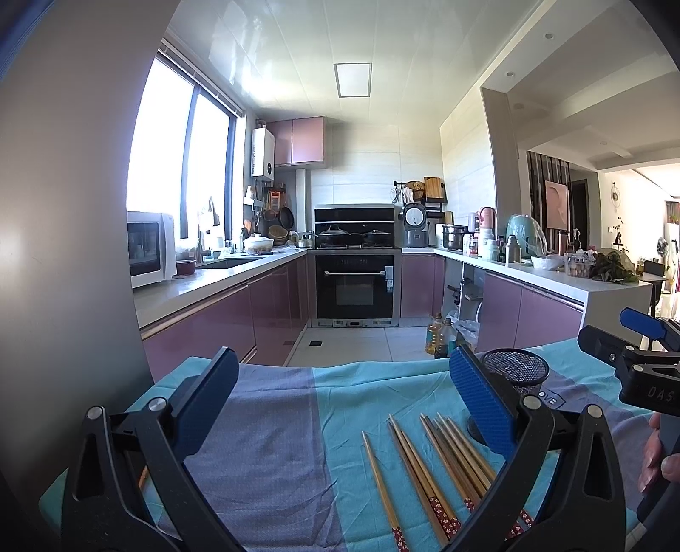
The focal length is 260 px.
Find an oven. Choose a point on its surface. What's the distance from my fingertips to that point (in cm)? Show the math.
Where the fingertips would meet: at (341, 342), depth ~ 13.1 cm
Oven: at (355, 286), depth ~ 253.2 cm
Ahead = object depth - fingertip depth = 253.2 - 13.1 = 240.1 cm
Right of the fingertips ~ 12.7 cm
Down from the fingertips ~ 8.2 cm
Total distance = sqrt(ahead**2 + right**2 + down**2) = sqrt(240.1**2 + 12.7**2 + 8.2**2) = 240.6 cm
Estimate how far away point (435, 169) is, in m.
2.80
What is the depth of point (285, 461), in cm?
21.0
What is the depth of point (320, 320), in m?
2.60
